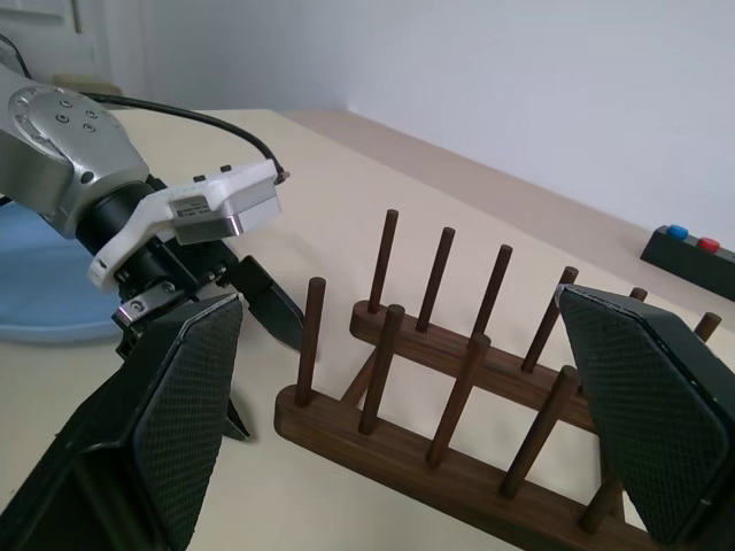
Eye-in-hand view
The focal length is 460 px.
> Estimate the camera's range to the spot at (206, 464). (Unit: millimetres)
It's roughly 79 mm from the lens.
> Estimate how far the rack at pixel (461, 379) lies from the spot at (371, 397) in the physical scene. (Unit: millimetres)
About 47 mm, straight-line.
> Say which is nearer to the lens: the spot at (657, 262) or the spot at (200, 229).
I'd say the spot at (200, 229).
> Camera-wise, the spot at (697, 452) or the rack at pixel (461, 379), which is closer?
The spot at (697, 452) is in front.
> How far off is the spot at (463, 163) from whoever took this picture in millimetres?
Around 765 mm.
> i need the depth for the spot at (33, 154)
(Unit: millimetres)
Looks like 207 mm.
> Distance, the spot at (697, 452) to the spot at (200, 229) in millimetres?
That's roughly 189 mm.
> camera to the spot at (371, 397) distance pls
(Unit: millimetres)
215 mm.
